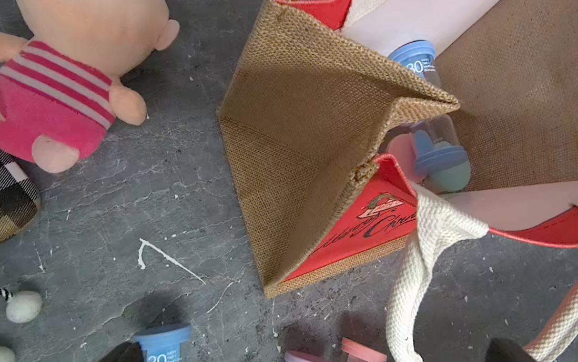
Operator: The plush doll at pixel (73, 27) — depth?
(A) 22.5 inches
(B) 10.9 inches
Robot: B
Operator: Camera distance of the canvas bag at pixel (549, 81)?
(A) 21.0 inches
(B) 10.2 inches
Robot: B
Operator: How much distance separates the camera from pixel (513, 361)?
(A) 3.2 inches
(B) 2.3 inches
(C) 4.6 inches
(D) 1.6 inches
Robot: A
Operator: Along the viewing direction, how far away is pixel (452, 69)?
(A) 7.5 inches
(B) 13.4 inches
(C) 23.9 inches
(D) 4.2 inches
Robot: B
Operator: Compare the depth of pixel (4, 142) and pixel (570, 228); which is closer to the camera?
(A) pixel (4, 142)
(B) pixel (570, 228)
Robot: B
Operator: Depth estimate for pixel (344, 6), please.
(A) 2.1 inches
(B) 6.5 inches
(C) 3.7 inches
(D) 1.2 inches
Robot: B
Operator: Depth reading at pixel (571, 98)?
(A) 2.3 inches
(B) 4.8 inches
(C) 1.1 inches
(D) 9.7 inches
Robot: D
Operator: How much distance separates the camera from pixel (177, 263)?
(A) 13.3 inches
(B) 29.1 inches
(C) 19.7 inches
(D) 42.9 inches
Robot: A
